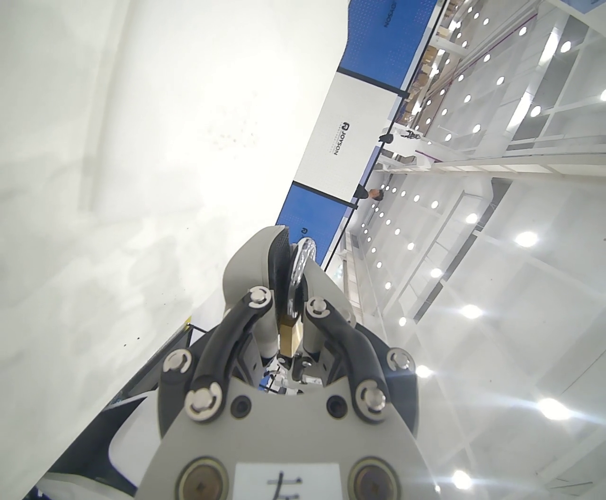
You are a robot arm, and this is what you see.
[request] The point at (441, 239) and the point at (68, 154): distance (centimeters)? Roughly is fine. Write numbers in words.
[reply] one thousand sixty-five centimetres
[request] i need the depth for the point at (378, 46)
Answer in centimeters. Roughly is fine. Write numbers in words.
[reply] two hundred twenty-eight centimetres
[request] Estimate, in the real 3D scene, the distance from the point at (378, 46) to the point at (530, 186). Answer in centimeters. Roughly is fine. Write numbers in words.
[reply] seven hundred nine centimetres
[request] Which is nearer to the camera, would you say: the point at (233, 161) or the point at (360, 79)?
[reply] the point at (233, 161)
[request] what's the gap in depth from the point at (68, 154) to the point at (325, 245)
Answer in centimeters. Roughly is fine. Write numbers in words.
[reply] three hundred nineteen centimetres
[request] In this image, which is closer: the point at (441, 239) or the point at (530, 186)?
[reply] the point at (530, 186)
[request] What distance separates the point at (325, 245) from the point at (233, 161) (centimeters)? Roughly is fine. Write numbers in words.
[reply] three hundred six centimetres
